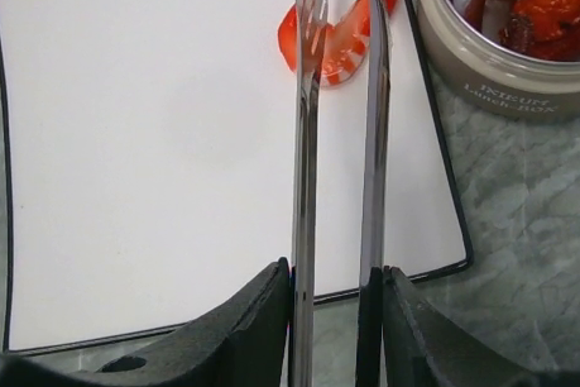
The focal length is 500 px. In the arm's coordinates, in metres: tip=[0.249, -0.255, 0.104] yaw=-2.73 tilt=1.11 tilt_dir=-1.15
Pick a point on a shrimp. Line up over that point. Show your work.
Shrimp: pixel (348, 37)
Going straight down, the gripper lands at: (347, 294)
Offset right in the picture ≈ -0.001 m
Offset up in the picture ≈ 0.124 m
Picture right, in the arm's axes = (cos(yaw), sin(yaw)) = (cos(-2.73), sin(-2.73)) = (-0.916, -0.400)
Picture up, in the arm's axes = (-sin(yaw), cos(yaw)) = (0.400, -0.916)
Move = offset right * picture right + offset up * picture up = -0.001 * (-0.916, -0.400) + 0.124 * (0.400, -0.916) = (0.051, -0.113) m
Goal = tip + move = (0.249, -0.255) + (0.051, -0.113) = (0.300, -0.368) m
Length of the move = sqrt(0.051^2 + (-0.113)^2) = 0.124 m
Already lined up (within 0.02 m)? 0.124 >= 0.02, so no
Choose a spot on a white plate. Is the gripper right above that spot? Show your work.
White plate: pixel (151, 86)
Going straight down, the gripper lands at: (347, 294)
Offset right in the picture ≈ -0.103 m
Offset up in the picture ≈ 0.105 m
Picture right, in the arm's axes = (cos(yaw), sin(yaw)) = (cos(-2.73), sin(-2.73)) = (-0.916, -0.400)
Picture up, in the arm's axes = (-sin(yaw), cos(yaw)) = (0.400, -0.916)
Move = offset right * picture right + offset up * picture up = -0.103 * (-0.916, -0.400) + 0.105 * (0.400, -0.916) = (0.136, -0.055) m
Goal = tip + move = (0.249, -0.255) + (0.136, -0.055) = (0.385, -0.310) m
Length of the move = sqrt(0.136^2 + (-0.055)^2) = 0.147 m
Lined up (within 0.02 m)? 0.147 >= 0.02, so no
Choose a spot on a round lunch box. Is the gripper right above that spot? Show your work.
Round lunch box: pixel (518, 86)
Going straight down, the gripper lands at: (347, 294)
Offset right in the picture ≈ 0.074 m
Offset up in the picture ≈ 0.087 m
Picture right, in the arm's axes = (cos(yaw), sin(yaw)) = (cos(-2.73), sin(-2.73)) = (-0.916, -0.400)
Picture up, in the arm's axes = (-sin(yaw), cos(yaw)) = (0.400, -0.916)
Move = offset right * picture right + offset up * picture up = 0.074 * (-0.916, -0.400) + 0.087 * (0.400, -0.916) = (-0.033, -0.109) m
Goal = tip + move = (0.249, -0.255) + (-0.033, -0.109) = (0.216, -0.364) m
Length of the move = sqrt((-0.033)^2 + (-0.109)^2) = 0.114 m
Lined up (within 0.02 m)? 0.114 >= 0.02, so no
